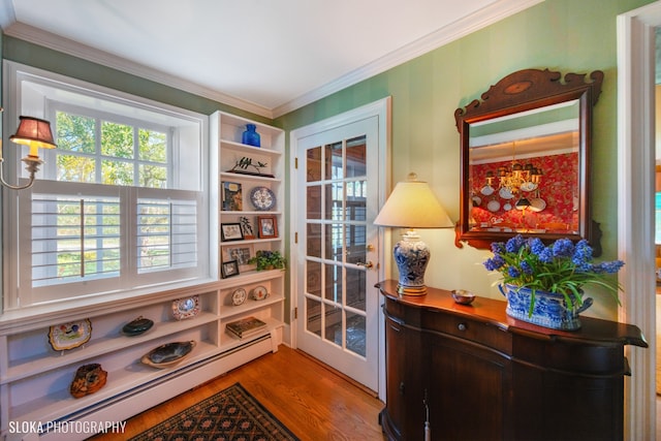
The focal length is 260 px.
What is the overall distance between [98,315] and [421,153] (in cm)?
229

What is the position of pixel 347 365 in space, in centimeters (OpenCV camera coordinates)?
(14, 116, 206)

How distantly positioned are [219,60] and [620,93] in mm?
2221

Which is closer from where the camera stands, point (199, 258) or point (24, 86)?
point (24, 86)

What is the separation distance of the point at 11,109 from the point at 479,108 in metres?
2.63

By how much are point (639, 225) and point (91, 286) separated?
2986mm

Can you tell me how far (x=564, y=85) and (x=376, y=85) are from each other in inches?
43.0

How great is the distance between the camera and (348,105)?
207 cm

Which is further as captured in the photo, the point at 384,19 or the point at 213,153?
the point at 213,153

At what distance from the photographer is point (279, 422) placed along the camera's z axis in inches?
63.5

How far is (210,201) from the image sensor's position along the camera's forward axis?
225 cm

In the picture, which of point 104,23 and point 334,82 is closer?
point 104,23

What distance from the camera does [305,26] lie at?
4.90 feet

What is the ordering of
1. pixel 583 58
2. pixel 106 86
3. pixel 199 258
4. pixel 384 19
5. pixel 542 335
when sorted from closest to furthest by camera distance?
pixel 542 335 < pixel 583 58 < pixel 384 19 < pixel 106 86 < pixel 199 258

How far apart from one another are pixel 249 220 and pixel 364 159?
130 centimetres

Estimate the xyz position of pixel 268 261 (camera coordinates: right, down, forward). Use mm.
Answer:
(-603, 399, 2486)

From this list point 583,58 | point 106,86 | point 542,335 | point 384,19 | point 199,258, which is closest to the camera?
point 542,335

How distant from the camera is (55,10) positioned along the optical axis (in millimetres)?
1376

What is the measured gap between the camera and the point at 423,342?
4.36 ft

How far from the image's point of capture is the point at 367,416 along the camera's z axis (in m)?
1.68

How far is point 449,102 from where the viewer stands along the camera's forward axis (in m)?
1.56

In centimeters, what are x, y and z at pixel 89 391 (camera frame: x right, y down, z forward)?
(-144, 102, 154)

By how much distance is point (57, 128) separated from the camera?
1.72 m
